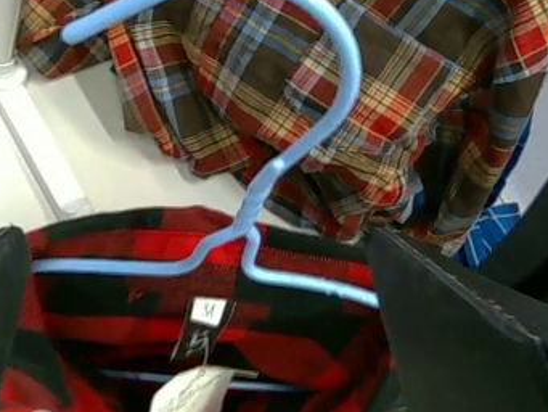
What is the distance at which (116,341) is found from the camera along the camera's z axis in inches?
9.20

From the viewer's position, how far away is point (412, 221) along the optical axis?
0.684 meters

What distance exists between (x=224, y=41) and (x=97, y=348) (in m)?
0.399

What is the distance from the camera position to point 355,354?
0.237 meters

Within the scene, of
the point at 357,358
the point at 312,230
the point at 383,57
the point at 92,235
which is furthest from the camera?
the point at 312,230

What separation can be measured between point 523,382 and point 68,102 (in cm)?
64.3

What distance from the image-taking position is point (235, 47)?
1.883ft

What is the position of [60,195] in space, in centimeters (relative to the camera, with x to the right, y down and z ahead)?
(-20.8, -1.0, 59.3)

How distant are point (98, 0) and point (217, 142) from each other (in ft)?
0.618

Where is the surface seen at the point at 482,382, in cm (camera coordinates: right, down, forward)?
(2.9, 2.5, 9.4)

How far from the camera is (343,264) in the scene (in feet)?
0.693

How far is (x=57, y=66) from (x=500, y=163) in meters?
0.449

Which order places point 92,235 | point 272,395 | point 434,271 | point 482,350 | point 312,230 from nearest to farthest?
point 482,350, point 434,271, point 92,235, point 272,395, point 312,230

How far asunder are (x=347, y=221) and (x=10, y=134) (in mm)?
357

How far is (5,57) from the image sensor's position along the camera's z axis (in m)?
0.588

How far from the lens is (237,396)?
0.286 m

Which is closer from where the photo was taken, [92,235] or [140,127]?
[92,235]

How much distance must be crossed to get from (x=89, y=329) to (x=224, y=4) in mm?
406

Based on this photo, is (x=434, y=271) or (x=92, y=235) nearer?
(x=434, y=271)

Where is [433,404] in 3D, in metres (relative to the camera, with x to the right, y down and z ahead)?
(0.027, 0.034, 0.115)

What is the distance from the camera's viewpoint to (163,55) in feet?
1.997

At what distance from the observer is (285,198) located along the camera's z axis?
2.320 feet
